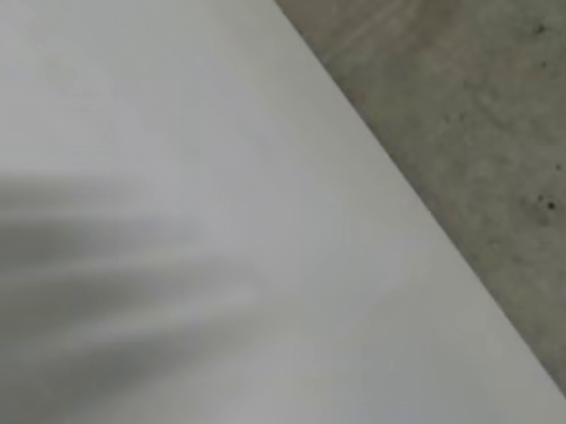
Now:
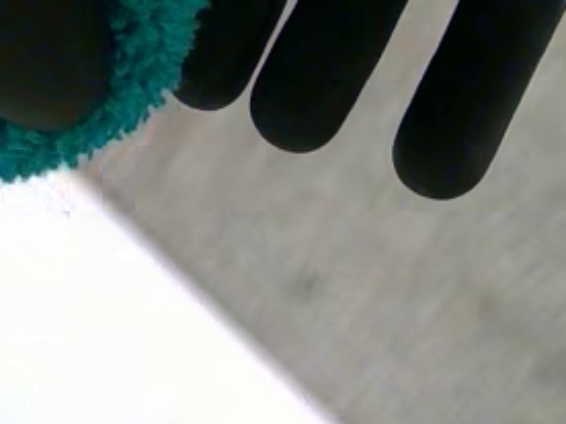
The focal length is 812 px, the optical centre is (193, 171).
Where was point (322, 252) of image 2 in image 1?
out of view
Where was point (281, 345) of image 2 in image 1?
[498, 269]
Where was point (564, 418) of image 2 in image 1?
out of view
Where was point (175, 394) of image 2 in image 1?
[405, 269]
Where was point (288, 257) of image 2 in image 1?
[529, 176]
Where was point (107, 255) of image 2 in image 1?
[340, 128]
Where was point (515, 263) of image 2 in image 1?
out of view
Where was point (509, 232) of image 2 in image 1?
out of view
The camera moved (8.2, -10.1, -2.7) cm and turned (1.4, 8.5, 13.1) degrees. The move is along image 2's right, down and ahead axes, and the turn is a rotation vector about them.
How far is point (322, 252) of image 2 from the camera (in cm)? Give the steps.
In image 1: out of view, so can't triangulate
Depth by eye: about 66.6 cm
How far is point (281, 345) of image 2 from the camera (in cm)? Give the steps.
In image 1: (498, 269)
Lens distortion: small
With the camera's turn undone = (498, 269) rotated by (-1.4, -8.5, -13.1) degrees = (384, 229)
Disparity in y = 229 - 345 = -116 px
Pixels from centre = 229 - 171 = 58 px
Depth = (focal length * move down - pixels from centre * move ahead) / disparity = (812 * (-10.1) - 58 * (-2.7)) / (-116) = (-8201.2 - (-156.6)) / (-116) = -8044.6 / (-116) = 69.4 cm
